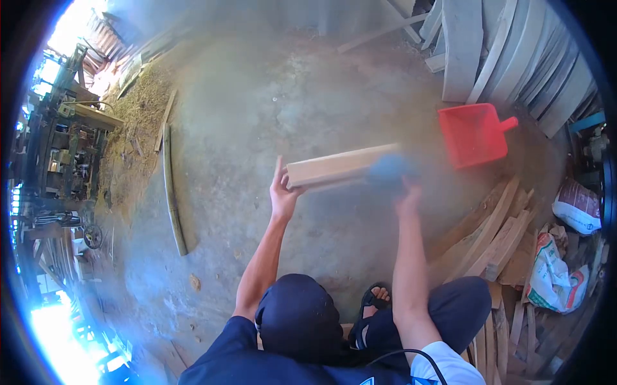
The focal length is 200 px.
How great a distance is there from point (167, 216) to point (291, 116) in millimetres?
745

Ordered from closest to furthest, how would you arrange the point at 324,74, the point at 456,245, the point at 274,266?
1. the point at 274,266
2. the point at 456,245
3. the point at 324,74

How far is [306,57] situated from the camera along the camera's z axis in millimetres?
725

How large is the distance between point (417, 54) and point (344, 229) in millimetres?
871

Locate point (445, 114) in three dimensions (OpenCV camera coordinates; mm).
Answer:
(548, -338, 637)

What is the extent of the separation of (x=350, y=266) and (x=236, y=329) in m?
0.48

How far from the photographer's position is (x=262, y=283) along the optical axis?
0.41 metres

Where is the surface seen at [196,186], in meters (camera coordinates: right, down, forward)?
(-0.500, -0.041, 0.746)

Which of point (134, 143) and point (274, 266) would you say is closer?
point (274, 266)

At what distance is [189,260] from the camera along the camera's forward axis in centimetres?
73.4

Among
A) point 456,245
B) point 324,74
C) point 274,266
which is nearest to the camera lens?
point 274,266

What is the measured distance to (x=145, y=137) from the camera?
2.442ft

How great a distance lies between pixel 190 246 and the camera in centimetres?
73.4

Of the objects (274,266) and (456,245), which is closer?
(274,266)

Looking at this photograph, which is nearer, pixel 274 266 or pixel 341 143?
pixel 274 266

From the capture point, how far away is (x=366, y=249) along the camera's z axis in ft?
2.20

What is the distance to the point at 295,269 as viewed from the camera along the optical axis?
69.7 cm

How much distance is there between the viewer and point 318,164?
18.66 inches

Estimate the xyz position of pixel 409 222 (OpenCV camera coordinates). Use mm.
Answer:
(230, 65, 435)

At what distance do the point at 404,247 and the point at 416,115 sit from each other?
548 millimetres

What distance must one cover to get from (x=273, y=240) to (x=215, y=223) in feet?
1.33

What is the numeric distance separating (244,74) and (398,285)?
979 mm

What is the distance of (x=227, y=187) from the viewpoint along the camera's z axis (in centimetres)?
72.8
